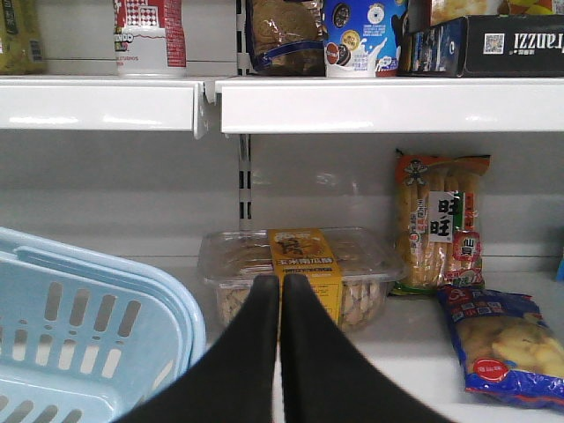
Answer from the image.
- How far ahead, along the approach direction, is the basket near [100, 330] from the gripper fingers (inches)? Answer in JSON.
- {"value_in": 6.2}
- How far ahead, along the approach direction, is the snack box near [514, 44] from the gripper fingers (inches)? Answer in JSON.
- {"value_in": 7.7}
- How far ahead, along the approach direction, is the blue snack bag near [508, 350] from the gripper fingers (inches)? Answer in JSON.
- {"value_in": 9.7}
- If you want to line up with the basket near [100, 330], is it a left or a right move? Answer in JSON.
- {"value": "left"}
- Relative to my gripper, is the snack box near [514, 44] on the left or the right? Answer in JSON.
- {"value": "right"}
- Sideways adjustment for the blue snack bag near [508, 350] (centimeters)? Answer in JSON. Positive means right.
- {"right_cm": 22.4}
